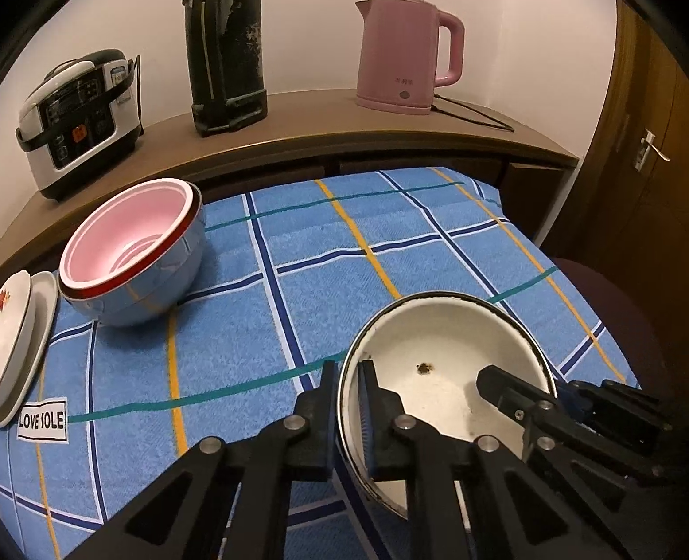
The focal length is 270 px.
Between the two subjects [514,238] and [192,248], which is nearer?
[192,248]

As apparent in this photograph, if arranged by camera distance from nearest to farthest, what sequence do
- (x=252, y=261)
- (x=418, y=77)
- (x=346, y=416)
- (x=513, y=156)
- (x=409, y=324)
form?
(x=346, y=416), (x=409, y=324), (x=252, y=261), (x=418, y=77), (x=513, y=156)

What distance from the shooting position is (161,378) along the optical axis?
13.2 centimetres

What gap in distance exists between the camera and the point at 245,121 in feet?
1.00

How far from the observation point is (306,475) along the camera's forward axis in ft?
0.20

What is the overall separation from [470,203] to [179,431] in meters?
0.33

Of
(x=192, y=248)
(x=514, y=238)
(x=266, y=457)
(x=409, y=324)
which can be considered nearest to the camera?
(x=266, y=457)

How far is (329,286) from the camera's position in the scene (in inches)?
7.32

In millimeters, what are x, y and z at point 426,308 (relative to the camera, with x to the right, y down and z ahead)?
(38, 13, 122)

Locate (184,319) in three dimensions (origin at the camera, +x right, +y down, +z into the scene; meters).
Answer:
(-0.110, 0.025, 0.162)

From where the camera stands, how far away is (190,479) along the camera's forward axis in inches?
1.97

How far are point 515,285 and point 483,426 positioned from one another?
131mm

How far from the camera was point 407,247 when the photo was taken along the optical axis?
220 mm

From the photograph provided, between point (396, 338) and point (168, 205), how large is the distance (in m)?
0.19

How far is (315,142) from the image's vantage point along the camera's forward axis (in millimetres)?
282

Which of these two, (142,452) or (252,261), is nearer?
(142,452)

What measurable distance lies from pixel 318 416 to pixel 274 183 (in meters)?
0.28

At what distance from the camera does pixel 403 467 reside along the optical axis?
0.06 m

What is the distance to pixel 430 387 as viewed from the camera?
137 mm

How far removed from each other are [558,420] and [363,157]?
33.6cm

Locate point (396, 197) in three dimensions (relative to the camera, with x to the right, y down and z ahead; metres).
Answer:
(0.054, -0.086, 0.269)

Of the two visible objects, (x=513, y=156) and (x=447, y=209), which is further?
(x=513, y=156)

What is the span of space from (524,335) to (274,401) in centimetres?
13.5
